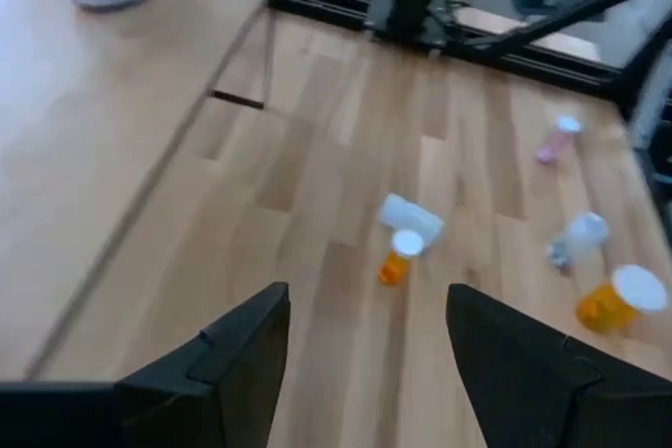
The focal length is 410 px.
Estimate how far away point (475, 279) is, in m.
0.416
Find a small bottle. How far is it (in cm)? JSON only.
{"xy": [405, 243], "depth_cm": 34.9}
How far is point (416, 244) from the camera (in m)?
0.351
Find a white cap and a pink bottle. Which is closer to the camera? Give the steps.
White cap: pixel (637, 284), depth ~ 36.5 cm
Pink bottle: pixel (569, 127), depth ~ 49.2 cm
Comparison: 36.5 < 49.2
Answer: white cap
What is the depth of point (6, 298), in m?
0.183
